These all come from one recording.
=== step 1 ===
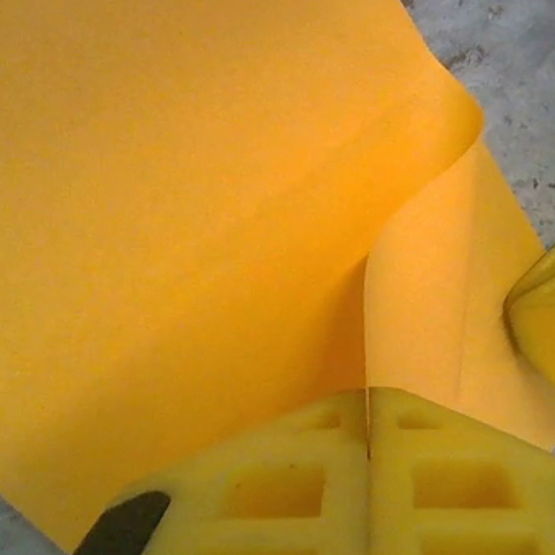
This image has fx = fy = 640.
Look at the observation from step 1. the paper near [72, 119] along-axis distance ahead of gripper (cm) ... 1.5
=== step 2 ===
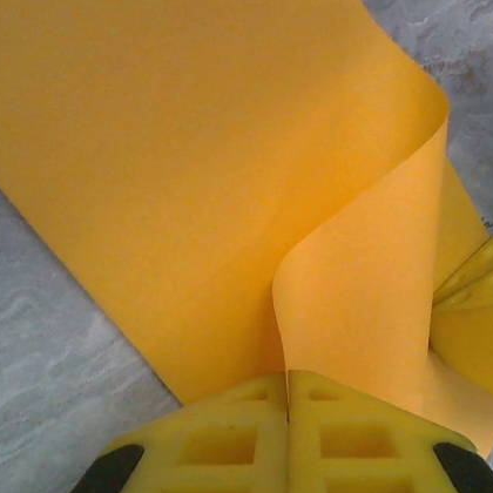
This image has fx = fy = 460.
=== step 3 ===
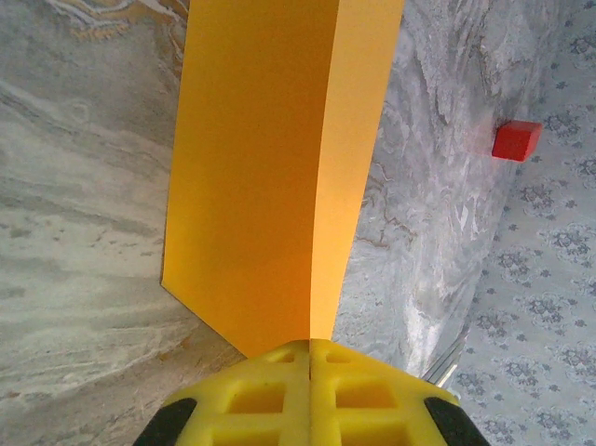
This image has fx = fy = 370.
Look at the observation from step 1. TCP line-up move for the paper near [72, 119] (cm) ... left: 4.1 and up: 4.2
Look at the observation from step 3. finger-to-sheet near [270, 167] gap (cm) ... 5.0
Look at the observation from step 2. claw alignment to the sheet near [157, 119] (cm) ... left: 2.6 and up: 5.1
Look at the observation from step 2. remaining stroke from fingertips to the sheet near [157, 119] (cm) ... 2.4
